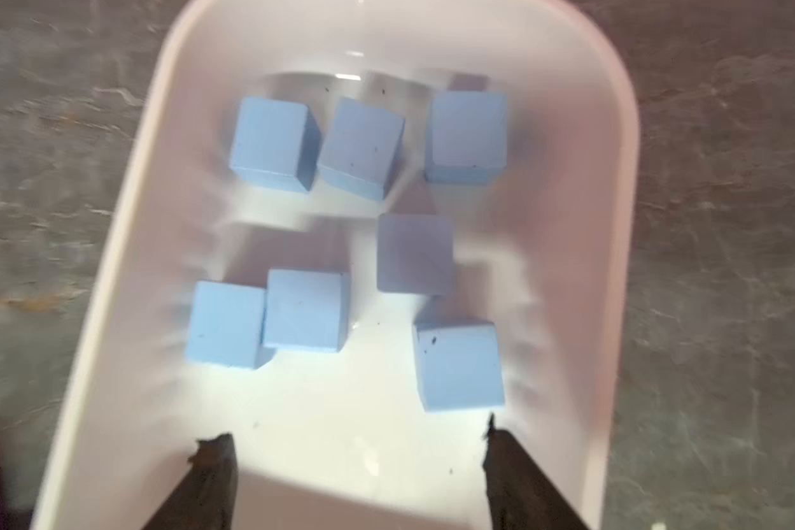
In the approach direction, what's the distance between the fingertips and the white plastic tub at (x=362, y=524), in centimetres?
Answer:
4.7 centimetres.
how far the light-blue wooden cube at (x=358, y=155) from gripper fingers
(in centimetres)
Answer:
11.0 centimetres.
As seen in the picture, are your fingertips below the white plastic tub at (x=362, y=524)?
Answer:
No.
